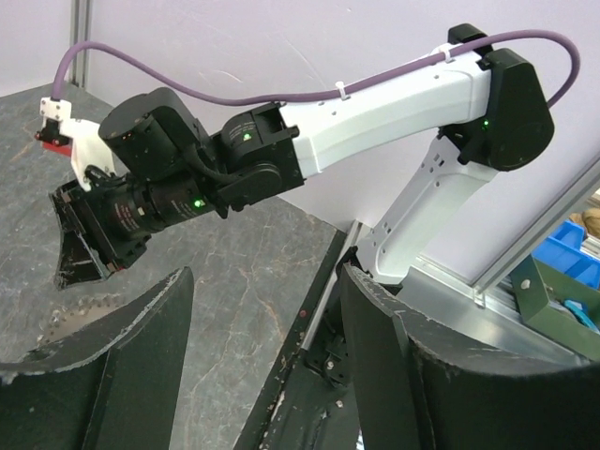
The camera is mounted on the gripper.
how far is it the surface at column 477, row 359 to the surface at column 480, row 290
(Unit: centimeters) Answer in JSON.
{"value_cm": 88}
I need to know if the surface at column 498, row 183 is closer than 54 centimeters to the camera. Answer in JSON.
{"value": false}
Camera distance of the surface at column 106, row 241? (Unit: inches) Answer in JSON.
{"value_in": 15}
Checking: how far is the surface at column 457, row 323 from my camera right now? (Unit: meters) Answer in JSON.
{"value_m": 0.77}
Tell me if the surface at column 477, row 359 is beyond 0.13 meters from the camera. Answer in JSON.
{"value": false}
